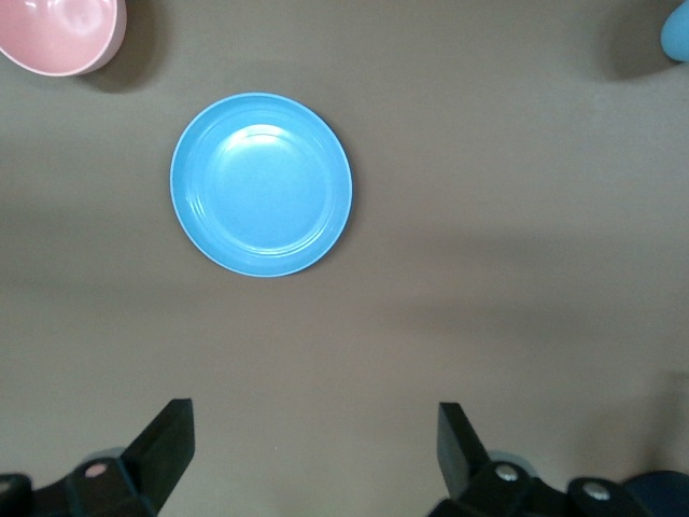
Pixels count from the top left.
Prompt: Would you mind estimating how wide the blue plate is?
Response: Around 20.2 cm.

